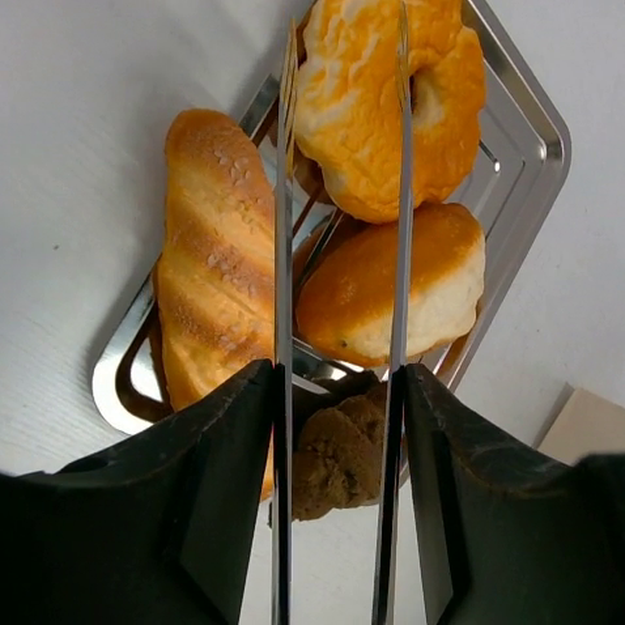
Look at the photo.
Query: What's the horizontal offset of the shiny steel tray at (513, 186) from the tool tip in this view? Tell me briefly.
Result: From here, 5.2 inches to the right.
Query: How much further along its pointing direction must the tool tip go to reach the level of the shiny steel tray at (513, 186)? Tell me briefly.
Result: Around 10.4 inches to go.
